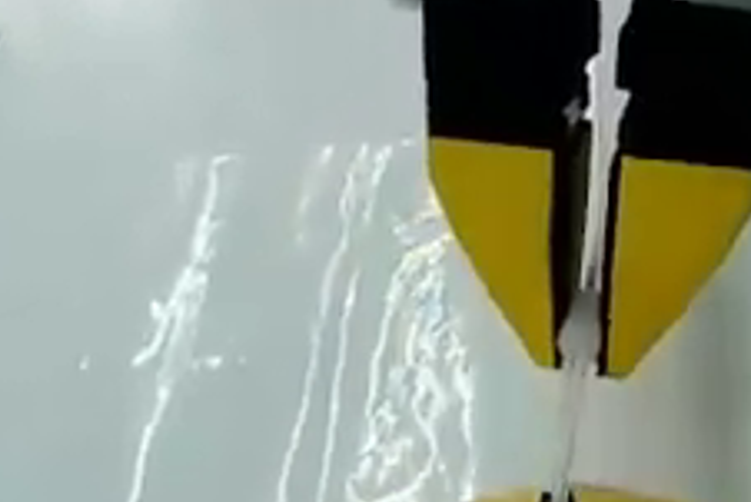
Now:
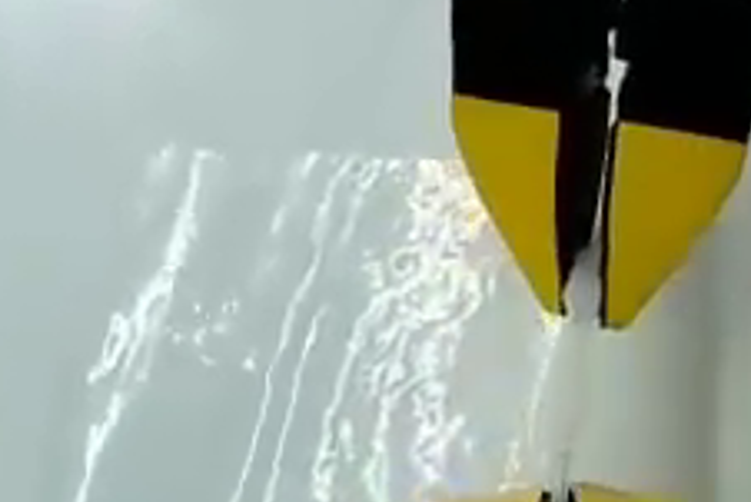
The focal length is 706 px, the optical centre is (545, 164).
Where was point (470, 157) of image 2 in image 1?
moved
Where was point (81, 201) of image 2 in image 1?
[101, 213]
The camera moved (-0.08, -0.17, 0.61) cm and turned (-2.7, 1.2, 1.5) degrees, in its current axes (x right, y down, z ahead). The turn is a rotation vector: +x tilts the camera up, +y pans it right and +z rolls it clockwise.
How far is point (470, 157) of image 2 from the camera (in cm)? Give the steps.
Same point in image 1: it moved, so can't triangulate
Estimated depth: about 13.2 cm
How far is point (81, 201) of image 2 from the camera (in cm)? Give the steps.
Same point in image 1: (101, 213)
Lens distortion: too large to triangulate
Estimated depth: about 24.9 cm
